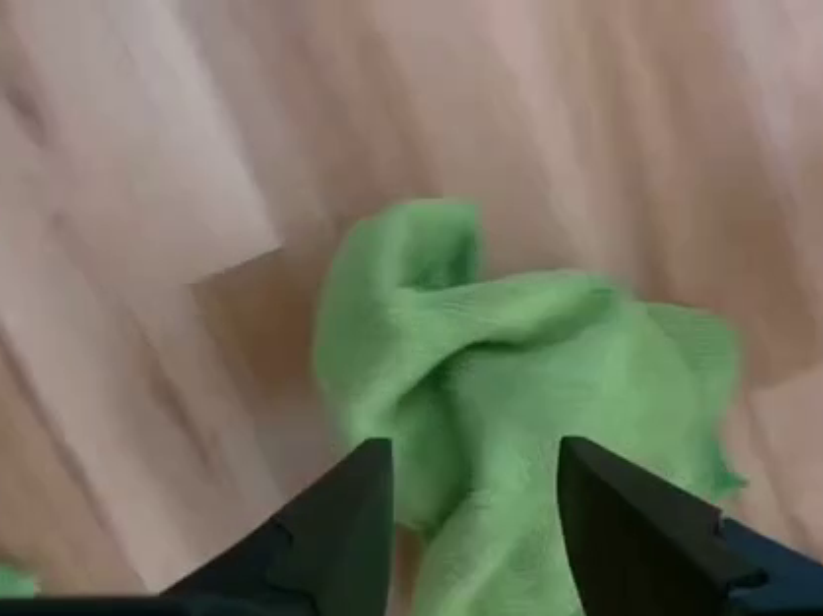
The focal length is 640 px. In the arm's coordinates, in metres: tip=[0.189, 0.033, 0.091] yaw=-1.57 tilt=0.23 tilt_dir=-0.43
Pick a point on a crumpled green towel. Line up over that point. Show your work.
Crumpled green towel: at (510, 384)
Going straight down, the gripper lands at: (444, 395)
Gap right in the image ≈ 0.017 m
Gap up in the image ≈ 0.003 m
Image right, in the arm's axes = (cos(yaw), sin(yaw)) = (cos(-1.57), sin(-1.57)) = (0.001, -1.000)
Image up, in the arm's axes = (-sin(yaw), cos(yaw)) = (1.000, 0.001)
Move = gap right × image right + gap up × image up = 0.017 × (0.001, -1.000) + 0.003 × (1.000, 0.001) = (0.003, -0.017) m
Goal = tip + move = (0.189, 0.033) + (0.003, -0.017) = (0.192, 0.016) m
Distance to move = √(0.003² + (-0.017)²) = 0.017 m
Lined up already (within 0.02 m)? 0.017 < 0.02, so yes
